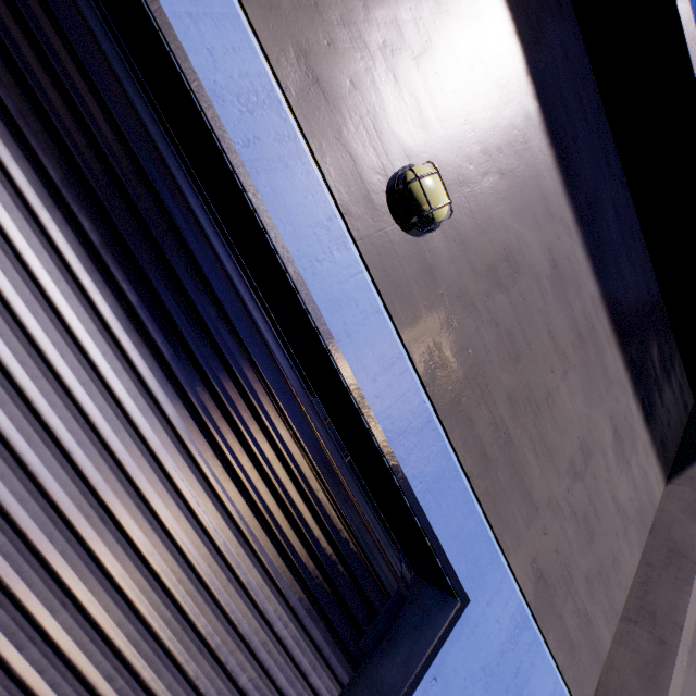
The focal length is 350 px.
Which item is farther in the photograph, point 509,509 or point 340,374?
point 509,509

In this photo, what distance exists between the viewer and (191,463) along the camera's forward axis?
1.83 metres

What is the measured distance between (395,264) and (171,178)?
141cm

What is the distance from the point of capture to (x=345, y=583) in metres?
2.25

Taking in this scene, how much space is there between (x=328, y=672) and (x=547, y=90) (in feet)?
18.4

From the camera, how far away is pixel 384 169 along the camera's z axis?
235 centimetres

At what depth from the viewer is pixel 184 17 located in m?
1.71

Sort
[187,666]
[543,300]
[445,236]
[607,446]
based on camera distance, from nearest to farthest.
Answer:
[187,666] → [445,236] → [543,300] → [607,446]

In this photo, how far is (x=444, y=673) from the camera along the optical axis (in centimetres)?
220

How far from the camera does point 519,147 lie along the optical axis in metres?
3.36

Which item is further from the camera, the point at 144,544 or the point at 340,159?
the point at 340,159

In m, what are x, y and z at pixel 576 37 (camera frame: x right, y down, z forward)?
(2.91, -3.95, 4.43)

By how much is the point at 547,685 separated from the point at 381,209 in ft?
12.7

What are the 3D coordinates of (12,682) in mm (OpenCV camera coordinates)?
(-1349, 1345, 1399)

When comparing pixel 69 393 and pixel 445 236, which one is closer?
pixel 69 393

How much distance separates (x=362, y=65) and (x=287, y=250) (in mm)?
1501

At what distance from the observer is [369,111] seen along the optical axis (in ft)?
7.63

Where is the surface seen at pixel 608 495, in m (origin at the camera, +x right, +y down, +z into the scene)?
(2.73, 1.55, 3.65)

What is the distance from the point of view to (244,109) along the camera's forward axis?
1.84 m

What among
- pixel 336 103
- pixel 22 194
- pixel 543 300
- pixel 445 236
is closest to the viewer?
pixel 22 194

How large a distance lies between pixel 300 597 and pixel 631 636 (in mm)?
3514

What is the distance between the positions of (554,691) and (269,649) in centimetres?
250

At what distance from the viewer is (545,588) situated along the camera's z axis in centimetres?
288
